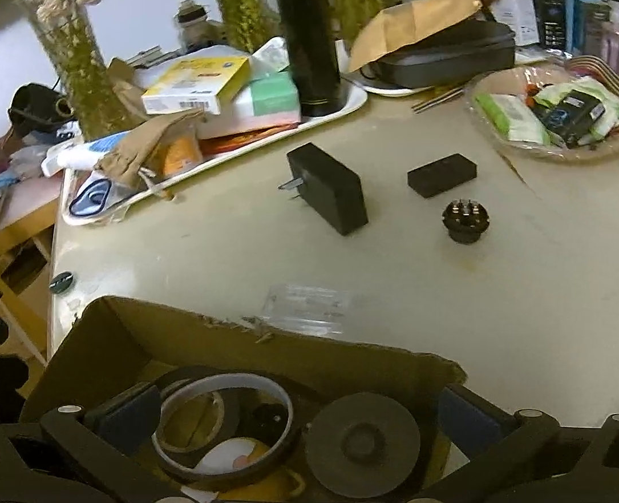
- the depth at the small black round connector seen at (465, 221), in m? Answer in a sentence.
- The depth is 0.341 m.
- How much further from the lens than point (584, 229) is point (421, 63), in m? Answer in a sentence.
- I'd say 0.174 m.
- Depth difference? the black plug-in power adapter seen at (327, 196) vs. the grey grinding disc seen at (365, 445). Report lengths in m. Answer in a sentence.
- The black plug-in power adapter seen at (327, 196) sits 0.165 m further back.
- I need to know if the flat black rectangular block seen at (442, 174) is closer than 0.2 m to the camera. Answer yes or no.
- no
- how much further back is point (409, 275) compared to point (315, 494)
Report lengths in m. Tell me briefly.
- Roughly 0.135 m farther from the camera.
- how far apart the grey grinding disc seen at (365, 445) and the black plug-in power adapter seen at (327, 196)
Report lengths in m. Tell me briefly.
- About 0.218 m apart.
